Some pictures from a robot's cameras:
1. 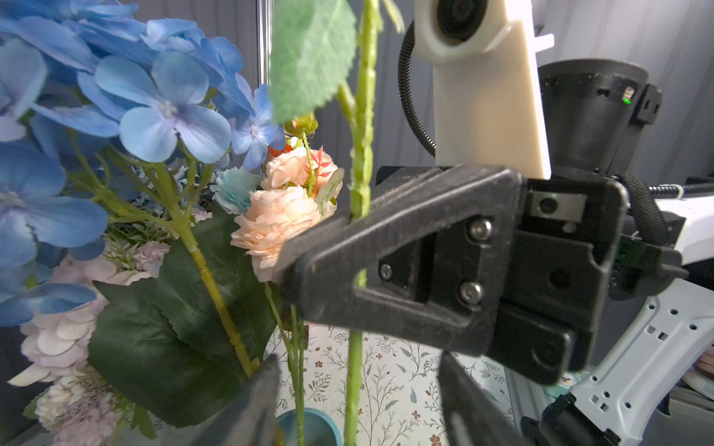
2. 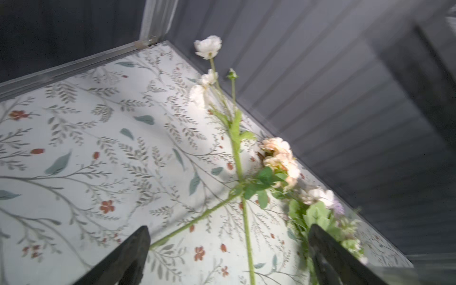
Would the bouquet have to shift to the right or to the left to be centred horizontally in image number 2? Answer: left
